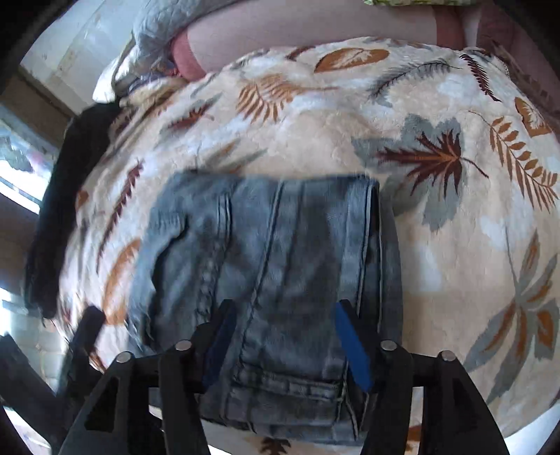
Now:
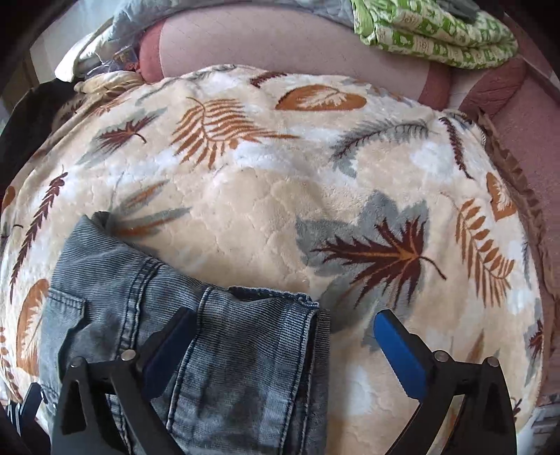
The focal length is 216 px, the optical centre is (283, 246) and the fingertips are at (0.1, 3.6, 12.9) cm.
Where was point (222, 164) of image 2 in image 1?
[285, 115]
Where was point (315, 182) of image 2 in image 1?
[360, 113]
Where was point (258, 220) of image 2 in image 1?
[322, 142]
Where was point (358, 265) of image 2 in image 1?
[407, 166]
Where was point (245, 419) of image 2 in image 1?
[325, 287]
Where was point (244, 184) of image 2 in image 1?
[305, 122]
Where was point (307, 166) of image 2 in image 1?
[350, 104]
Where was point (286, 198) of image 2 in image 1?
[339, 124]
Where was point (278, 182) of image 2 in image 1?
[330, 115]
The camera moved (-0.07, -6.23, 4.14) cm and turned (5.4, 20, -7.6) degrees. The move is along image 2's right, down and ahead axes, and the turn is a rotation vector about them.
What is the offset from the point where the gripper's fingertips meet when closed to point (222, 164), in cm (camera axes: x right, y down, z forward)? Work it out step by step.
In image 1: (285, 115)
Lens distortion: too large to triangulate
Depth by eye ≈ 18.4 cm
Right of the camera ≈ -5.7 cm
Down from the camera ≈ -7.7 cm
From the fingertips = (right, down, depth) - fingertips = (-5.7, -7.7, 18.4) - (0.1, 3.6, 12.9) = (-5.8, -11.3, 5.5) cm
Between the fingers? no
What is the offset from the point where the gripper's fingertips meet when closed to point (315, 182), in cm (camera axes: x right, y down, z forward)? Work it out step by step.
In image 1: (360, 113)
Lens distortion: too large to triangulate
Depth by eye ≈ 18.7 cm
Right of the camera ≈ 2.9 cm
Down from the camera ≈ -5.8 cm
From the fingertips = (right, down, depth) - fingertips = (2.9, -5.8, 18.7) - (0.1, 3.6, 12.9) = (2.8, -9.4, 5.8) cm
Between the fingers? no
